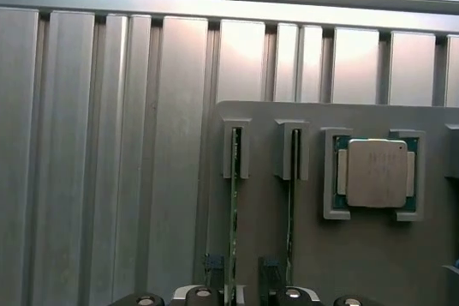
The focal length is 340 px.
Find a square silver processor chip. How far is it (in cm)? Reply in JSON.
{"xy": [376, 161], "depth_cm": 21.2}
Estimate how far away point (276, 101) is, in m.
0.23
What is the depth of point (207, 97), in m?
0.23
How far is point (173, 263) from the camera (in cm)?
23.0
